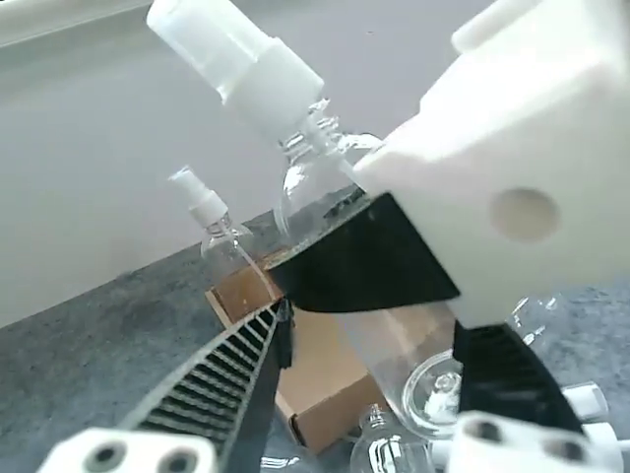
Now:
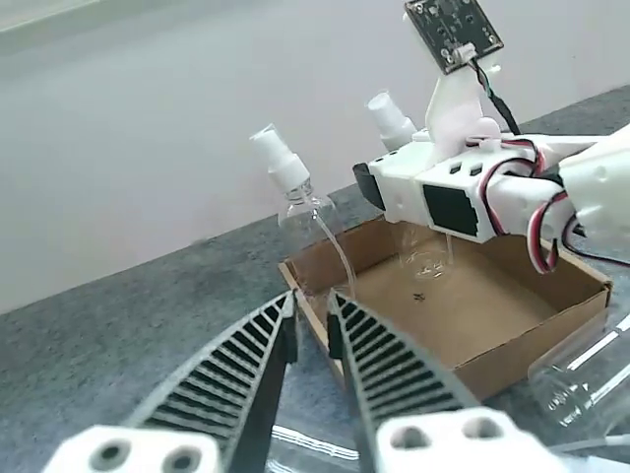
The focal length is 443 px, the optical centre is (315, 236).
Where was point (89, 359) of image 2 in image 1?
[14, 405]
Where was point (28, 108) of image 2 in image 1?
out of view
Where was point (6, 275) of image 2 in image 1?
out of view
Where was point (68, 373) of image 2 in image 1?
out of view
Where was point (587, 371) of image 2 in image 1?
hidden
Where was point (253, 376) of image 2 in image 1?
on the gripper
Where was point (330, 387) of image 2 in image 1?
hidden
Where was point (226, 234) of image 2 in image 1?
[152, 264]
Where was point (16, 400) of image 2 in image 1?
out of view
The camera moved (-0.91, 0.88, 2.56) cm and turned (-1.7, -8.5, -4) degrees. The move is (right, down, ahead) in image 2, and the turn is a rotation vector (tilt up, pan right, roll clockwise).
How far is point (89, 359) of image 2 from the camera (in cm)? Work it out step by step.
Same point in image 1: (14, 405)
Lens distortion: small
Corrected for the turn = (14, 405) rotated by (1.7, 8.5, 4) degrees = (95, 360)
Shift in x = 95 - 89 = 6 px, too small to triangulate
Estimated depth: about 37.3 cm
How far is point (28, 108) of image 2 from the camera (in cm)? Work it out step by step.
Same point in image 1: out of view, so can't triangulate
Estimated depth: about 39.0 cm
